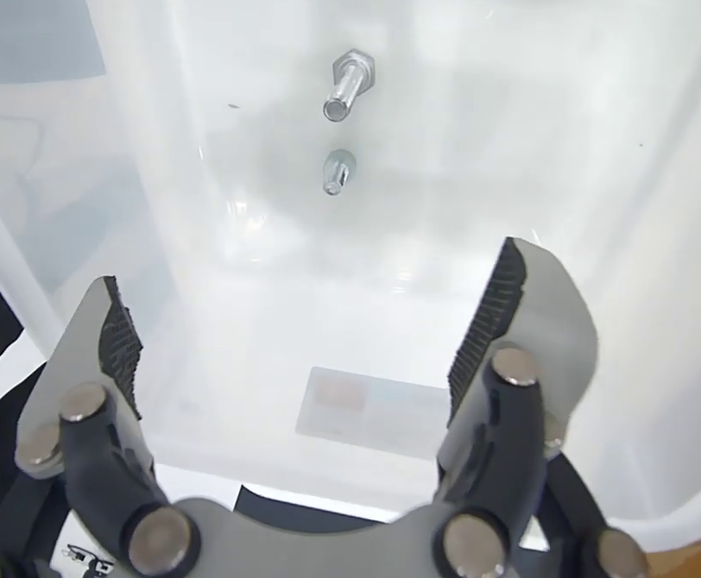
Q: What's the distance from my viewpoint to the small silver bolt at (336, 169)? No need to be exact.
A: 16 centimetres
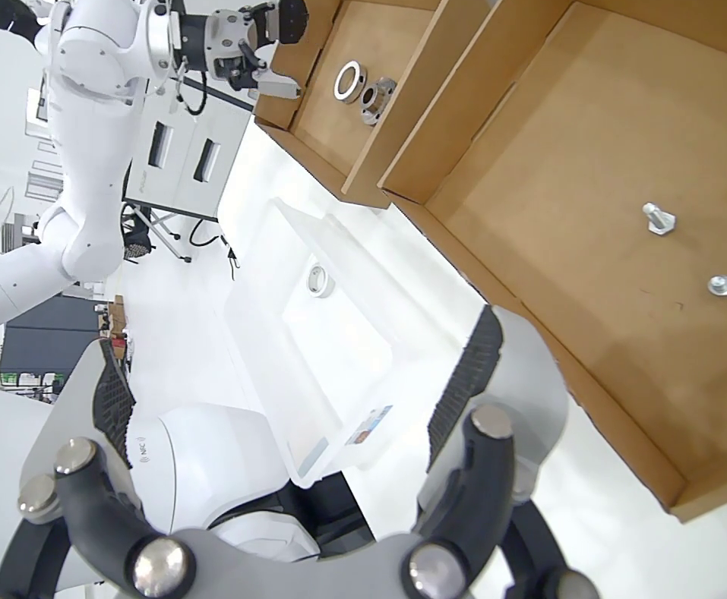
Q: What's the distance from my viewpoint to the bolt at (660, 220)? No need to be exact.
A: 26 centimetres
